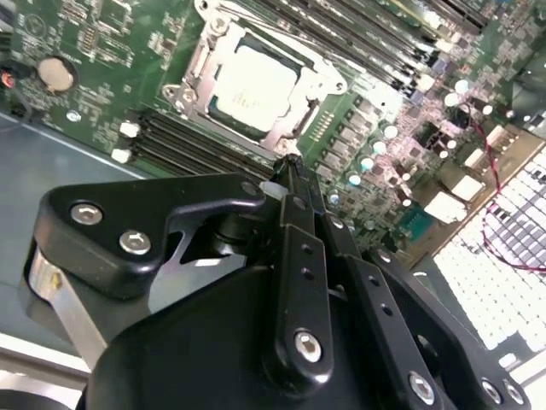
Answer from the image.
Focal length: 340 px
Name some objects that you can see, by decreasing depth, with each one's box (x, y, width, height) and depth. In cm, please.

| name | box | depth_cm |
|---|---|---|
| black memory slot | [135, 111, 137, 70] | 23.6 |
| green motherboard | [12, 0, 534, 248] | 22.2 |
| red wire | [473, 121, 73, 151] | 21.5 |
| black memory slot | [259, 0, 140, 84] | 20.4 |
| black memory slot | [343, 0, 93, 44] | 20.0 |
| black memory slot | [329, 0, 86, 58] | 19.5 |

